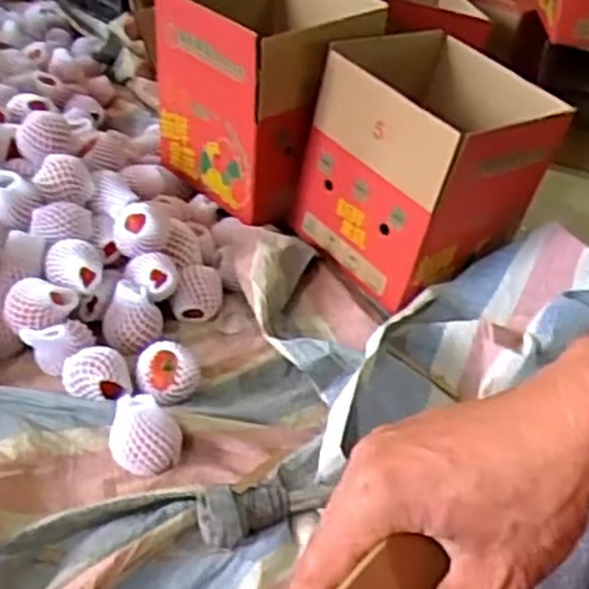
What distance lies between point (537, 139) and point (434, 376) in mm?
378

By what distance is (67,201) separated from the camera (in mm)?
1123

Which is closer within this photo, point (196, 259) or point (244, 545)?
point (244, 545)

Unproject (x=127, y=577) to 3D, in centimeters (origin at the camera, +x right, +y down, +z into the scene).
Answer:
(-16.4, 27.7, 80.6)

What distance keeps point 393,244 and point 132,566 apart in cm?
57.6

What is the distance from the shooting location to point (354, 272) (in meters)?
1.232

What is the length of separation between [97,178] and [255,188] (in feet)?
0.780

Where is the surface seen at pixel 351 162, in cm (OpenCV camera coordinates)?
(8.4, -19.2, 117.3)

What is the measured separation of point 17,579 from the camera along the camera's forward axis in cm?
77.8

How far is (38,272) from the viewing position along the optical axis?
3.520 feet

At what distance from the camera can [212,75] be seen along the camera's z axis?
119.6cm

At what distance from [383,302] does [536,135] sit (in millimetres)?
323

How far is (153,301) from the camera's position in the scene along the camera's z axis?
1.093 meters

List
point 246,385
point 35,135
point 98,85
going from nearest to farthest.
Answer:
point 246,385, point 35,135, point 98,85

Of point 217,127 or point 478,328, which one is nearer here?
point 478,328

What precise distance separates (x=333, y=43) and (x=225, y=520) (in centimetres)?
69.2

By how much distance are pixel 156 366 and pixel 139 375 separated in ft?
0.110

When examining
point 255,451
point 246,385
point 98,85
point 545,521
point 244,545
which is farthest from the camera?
point 98,85

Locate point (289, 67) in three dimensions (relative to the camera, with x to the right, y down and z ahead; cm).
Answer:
(-0.7, -31.8, 112.4)

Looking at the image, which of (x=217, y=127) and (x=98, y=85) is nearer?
(x=217, y=127)

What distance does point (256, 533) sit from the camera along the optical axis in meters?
0.842

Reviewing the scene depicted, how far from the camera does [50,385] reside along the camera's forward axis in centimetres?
104.2

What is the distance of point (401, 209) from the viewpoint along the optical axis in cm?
113.1
